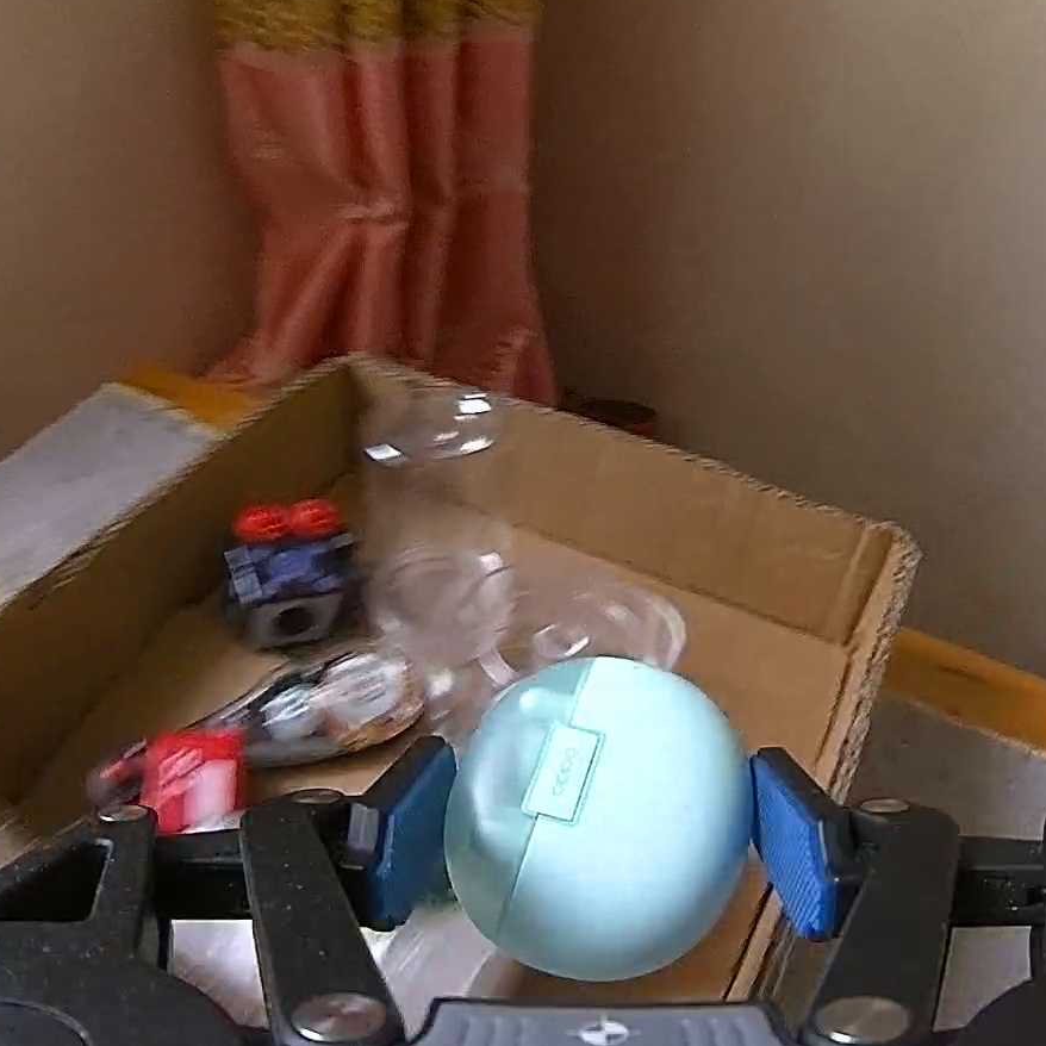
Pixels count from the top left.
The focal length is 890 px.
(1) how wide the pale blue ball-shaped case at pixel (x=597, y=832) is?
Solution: 4.4 centimetres
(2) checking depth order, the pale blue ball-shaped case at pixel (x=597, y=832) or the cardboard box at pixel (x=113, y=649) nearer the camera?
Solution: The pale blue ball-shaped case
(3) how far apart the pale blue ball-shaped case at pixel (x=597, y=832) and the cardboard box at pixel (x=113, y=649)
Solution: 24.7 centimetres
